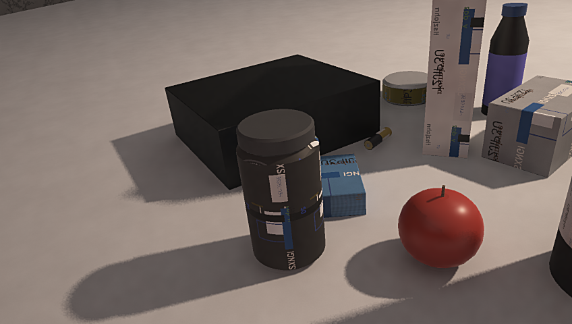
**Question:** Give an estimate of the distance between the box seen at <271, 88> and point <409, 17>. (in centimeters) A rough figure will do.
**Answer:** 90

**Question:** The box seen at <271, 88> — depth? (in centimeters) A rough figure will do.
**Answer:** 58

**Question:** How far is point <284, 232> away from the bottle seen at <506, 54>? (in centimeters) A rough figure will do.
**Answer:** 43

**Question:** Which of these is closer to the viewer: the jar seen at <282, 187> or the bottle seen at <506, 54>?
**Answer:** jar

**Question:** Point <323, 115> is how far from the camera? (in centimeters) A rough figure will do.
**Answer:** 54

**Question:** In this image, is point <274, 196> over 20 centimeters away from the camera? (Y/N)
**Answer:** Y.

**Question:** Along the viewing direction, how far away is point <409, 17>? (in centimeters) A rough figure will do.
**Answer:** 131

